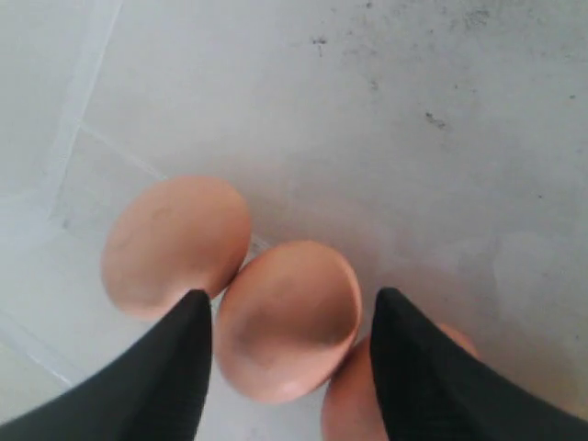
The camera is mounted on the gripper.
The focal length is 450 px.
Measured from the camera, the spot at pixel (498, 243) is 13.9 cm away.
By my estimate, the spot at pixel (296, 413) is 18.8 cm from the camera.
The picture puts the spot at pixel (485, 113) at a depth of 13.1 cm.
